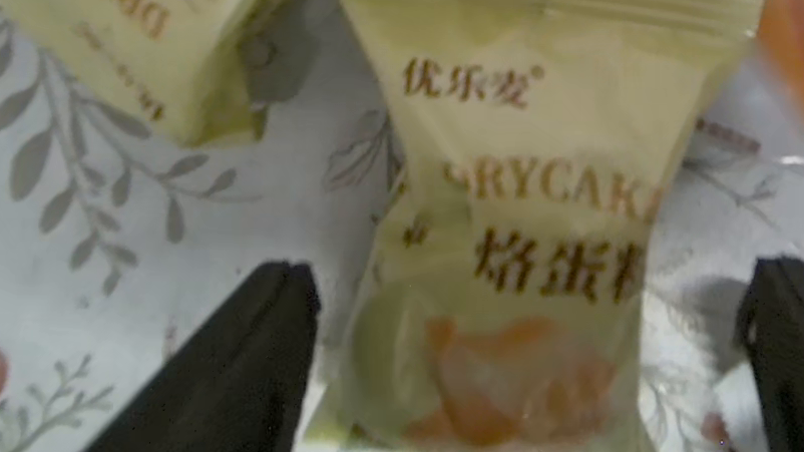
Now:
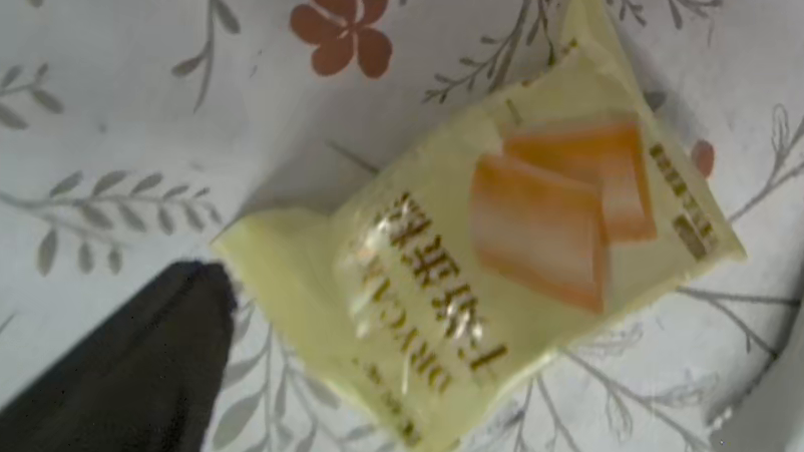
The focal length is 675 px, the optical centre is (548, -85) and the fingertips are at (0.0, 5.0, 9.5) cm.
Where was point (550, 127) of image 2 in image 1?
out of view
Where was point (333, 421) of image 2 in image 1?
[145, 153]
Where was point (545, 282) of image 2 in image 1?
out of view
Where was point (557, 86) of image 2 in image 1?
out of view
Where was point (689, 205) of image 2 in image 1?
out of view
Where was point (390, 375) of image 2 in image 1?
[103, 31]
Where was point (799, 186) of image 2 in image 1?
out of view
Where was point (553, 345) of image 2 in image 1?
out of view
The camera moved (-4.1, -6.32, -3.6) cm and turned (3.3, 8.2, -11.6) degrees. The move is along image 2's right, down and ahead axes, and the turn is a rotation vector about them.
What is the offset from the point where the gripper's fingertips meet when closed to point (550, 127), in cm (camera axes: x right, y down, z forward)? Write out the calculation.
Match in image 1: out of view, so can't triangulate
Estimated depth ~ 11.1 cm
Right of the camera ~ 0.0 cm
Down from the camera ~ 3.3 cm
Offset = (right, down, depth) - fingertips = (0.0, 3.3, 11.1) - (0.0, 5.0, 9.5) = (0.0, -1.7, 1.6) cm
Would the fingertips close on that exact spot? no
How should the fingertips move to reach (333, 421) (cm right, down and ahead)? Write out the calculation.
Match in image 1: (145, 153)
Lens distortion: small
With the camera's turn undone = (145, 153) rotated by (-3.3, -8.2, 11.6) degrees = (-61, 118)
Parallax in x = -61 - 333 = -394 px
Pixels from centre = -61 - 548 = -609 px
Depth = (focal length * move right - pixels from centre * move ahead) / parallax = (675 * (-4.1) - (-609) * (-3.6)) / (-394) = (-2767.5 - 2192.4) / (-394) = -4959.9 / (-394) = 12.6 cm
Right of the camera ~ -4.0 cm
Down from the camera ~ 8.9 cm
Offset = (right, down, depth) - fingertips = (-4.0, 8.9, 12.6) - (0.0, 5.0, 9.5) = (-4.0, 3.9, 3.1) cm
Would the fingertips close on that exact spot? no
